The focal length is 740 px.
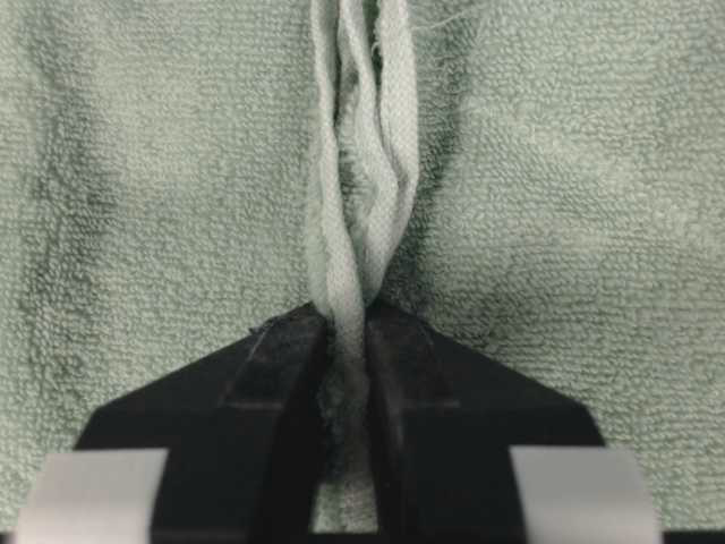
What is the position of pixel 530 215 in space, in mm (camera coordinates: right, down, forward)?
(36, -14, 152)

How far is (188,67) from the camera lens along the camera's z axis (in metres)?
0.15

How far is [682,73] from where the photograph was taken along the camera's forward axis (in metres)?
0.15

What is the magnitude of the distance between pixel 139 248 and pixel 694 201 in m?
0.11

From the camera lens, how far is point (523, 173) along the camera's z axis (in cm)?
15.2

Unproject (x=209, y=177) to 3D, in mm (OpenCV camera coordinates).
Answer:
(-31, -22, 151)

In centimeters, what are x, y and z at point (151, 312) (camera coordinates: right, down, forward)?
(-4.1, 0.6, 14.7)

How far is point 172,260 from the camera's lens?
14.9 cm

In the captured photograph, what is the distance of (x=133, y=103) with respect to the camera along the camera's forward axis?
15.2 cm

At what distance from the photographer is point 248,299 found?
147 mm

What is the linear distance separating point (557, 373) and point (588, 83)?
60 mm

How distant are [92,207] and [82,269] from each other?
13 mm

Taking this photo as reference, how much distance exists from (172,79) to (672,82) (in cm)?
10.2

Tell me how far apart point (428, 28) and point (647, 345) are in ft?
0.27

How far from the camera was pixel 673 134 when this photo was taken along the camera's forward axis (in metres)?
0.15

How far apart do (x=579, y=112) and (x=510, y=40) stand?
0.02 m

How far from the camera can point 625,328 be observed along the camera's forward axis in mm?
151

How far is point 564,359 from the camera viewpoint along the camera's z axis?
0.15 m
